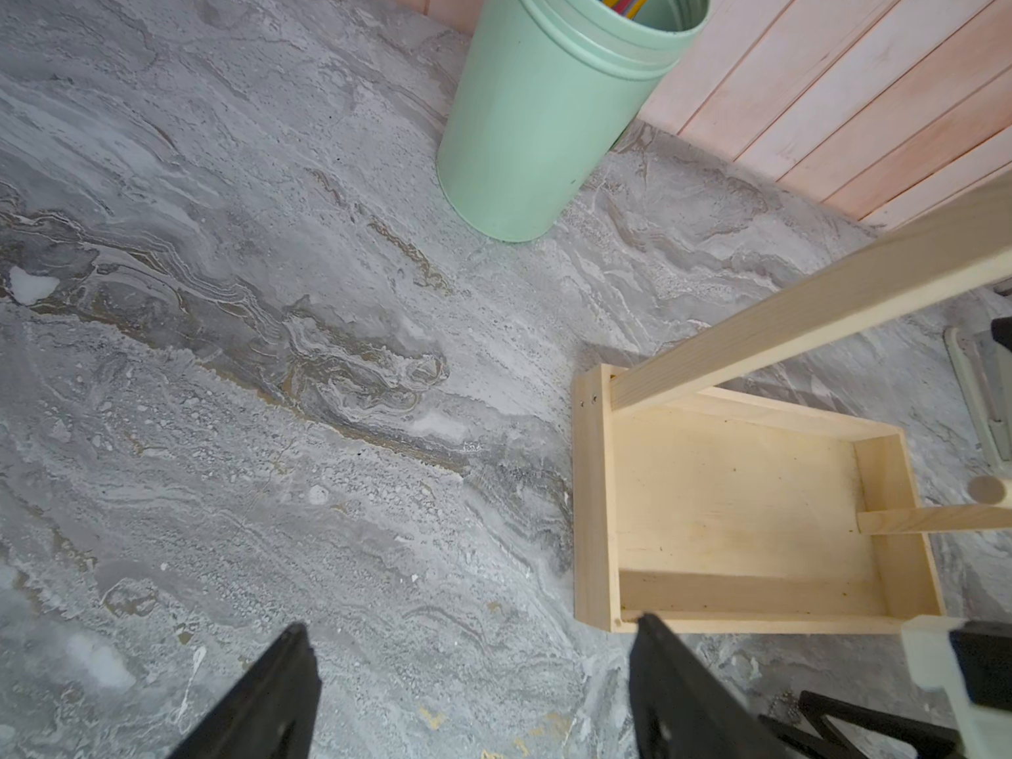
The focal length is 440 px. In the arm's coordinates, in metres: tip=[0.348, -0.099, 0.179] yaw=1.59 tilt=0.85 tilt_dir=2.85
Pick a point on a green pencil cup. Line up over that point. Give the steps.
Green pencil cup: pixel (564, 72)
Spot straight below the gripper: (373, 583)
Gap right in the picture ~ 0.057 m
Gap up in the picture ~ 0.217 m
Picture right, in the arm's axes = (cos(yaw), sin(yaw)) = (cos(1.59), sin(1.59)) = (-0.019, 1.000)
Picture up, in the arm's axes = (-sin(yaw), cos(yaw)) = (-1.000, -0.019)
Move = gap right * picture right + gap up * picture up = 0.057 * (-0.019, 1.000) + 0.217 * (-1.000, -0.019) = (-0.218, 0.053) m
New position = tip + move = (0.348, -0.099) + (-0.218, 0.053) = (0.130, -0.046) m
Length of the move = sqrt((-0.218)**2 + 0.053**2) = 0.224 m
Already lined up (within 0.02 m)? 0.224 >= 0.02, so no
